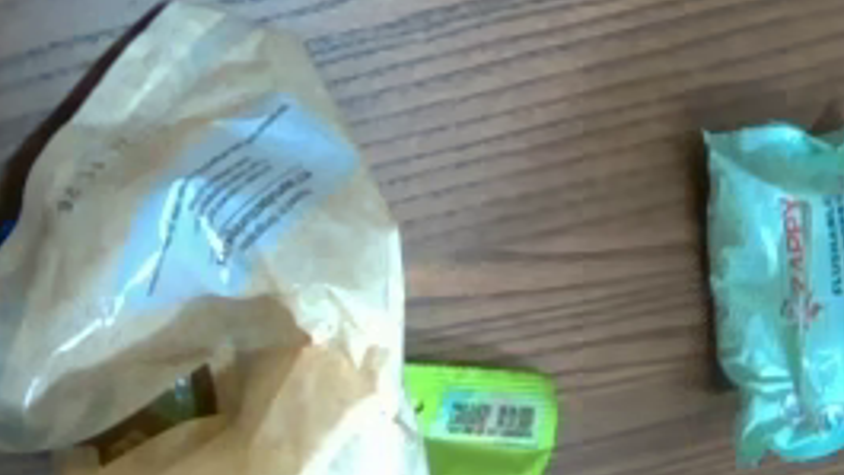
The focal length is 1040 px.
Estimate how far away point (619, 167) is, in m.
0.359
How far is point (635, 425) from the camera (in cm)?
36.9
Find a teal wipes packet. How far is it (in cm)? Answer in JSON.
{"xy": [788, 173], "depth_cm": 35.2}
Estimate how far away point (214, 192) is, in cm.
24.2
